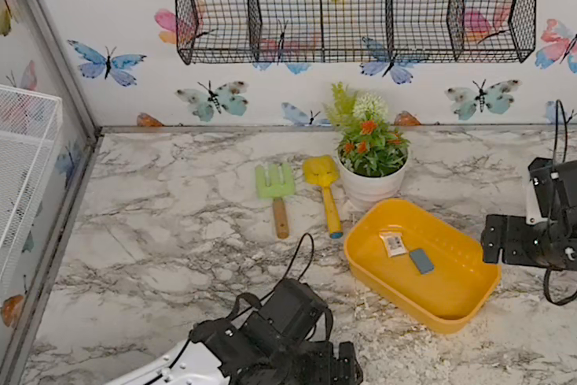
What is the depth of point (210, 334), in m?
0.61
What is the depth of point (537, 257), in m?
0.76
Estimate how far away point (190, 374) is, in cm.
55.3
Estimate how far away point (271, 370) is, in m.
0.63
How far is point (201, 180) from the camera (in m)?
1.15
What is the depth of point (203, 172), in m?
1.16
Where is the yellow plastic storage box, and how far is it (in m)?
(464, 274), 1.002 m
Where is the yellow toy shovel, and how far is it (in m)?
(323, 171), 1.135 m
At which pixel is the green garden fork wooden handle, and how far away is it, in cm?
(276, 184), 114.6 cm
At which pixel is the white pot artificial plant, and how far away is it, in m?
(373, 171), 1.014 m
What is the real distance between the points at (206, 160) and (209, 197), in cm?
10.3
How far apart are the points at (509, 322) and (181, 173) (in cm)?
66.8
